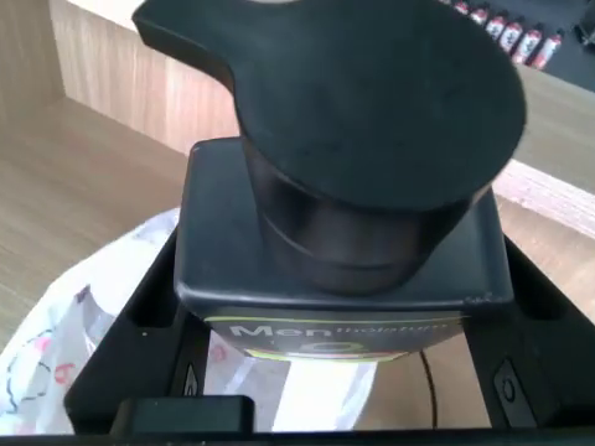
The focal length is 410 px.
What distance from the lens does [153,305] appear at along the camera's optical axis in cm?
8.7

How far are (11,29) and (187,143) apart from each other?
24.7 centimetres

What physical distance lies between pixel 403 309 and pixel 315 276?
0.019m

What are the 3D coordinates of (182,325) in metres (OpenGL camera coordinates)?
(-0.024, -0.021, -0.082)

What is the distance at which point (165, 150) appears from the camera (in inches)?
20.80

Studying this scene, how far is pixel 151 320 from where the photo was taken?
0.085m

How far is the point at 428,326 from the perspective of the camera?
0.084 meters

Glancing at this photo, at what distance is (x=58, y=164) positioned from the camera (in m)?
0.469

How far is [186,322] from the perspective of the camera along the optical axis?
0.270ft

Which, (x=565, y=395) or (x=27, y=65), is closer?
(x=565, y=395)

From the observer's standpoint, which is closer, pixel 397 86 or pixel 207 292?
pixel 397 86

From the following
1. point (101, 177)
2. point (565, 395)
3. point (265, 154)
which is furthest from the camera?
point (101, 177)

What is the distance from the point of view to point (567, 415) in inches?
2.61

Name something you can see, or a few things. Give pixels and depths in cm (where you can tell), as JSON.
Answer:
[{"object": "bag", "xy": [71, 358]}, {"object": "round black cap", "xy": [343, 99], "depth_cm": 4.9}, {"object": "jar", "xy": [343, 247], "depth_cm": 5.3}]

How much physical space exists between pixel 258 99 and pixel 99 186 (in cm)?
47.2

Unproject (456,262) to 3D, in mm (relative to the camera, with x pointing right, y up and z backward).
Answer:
(29, -7, -75)

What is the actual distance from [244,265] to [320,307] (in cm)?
1.6

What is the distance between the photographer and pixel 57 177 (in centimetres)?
45.5
